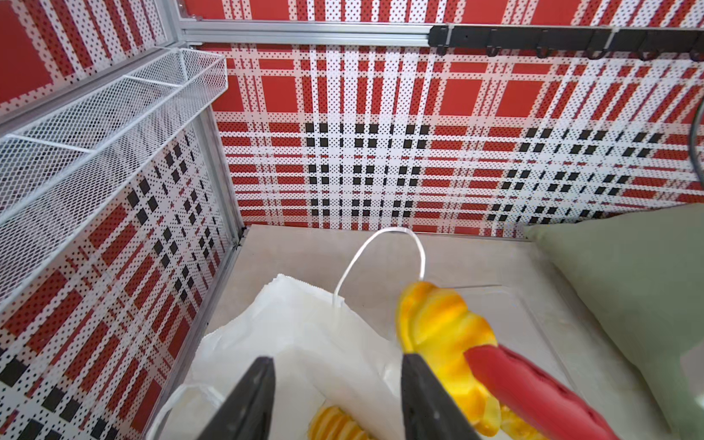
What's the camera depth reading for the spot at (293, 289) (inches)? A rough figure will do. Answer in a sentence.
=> From the lens, the spot at (293, 289) is about 13 inches away.
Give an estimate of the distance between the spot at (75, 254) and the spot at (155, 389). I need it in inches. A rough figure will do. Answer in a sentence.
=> distance from the spot at (75, 254) to the spot at (155, 389) is roughly 12 inches
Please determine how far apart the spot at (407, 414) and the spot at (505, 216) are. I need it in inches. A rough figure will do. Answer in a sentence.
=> The 3D distance between the spot at (407, 414) and the spot at (505, 216) comes to 32 inches.
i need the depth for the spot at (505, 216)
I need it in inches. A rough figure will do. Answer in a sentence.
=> Measured from the camera, the spot at (505, 216) is 31 inches away.
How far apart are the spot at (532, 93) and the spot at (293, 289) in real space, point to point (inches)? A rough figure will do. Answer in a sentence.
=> The spot at (532, 93) and the spot at (293, 289) are 23 inches apart.
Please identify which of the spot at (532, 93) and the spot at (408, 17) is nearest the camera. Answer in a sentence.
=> Looking at the spot at (532, 93) and the spot at (408, 17), the camera sits closer to the spot at (408, 17).
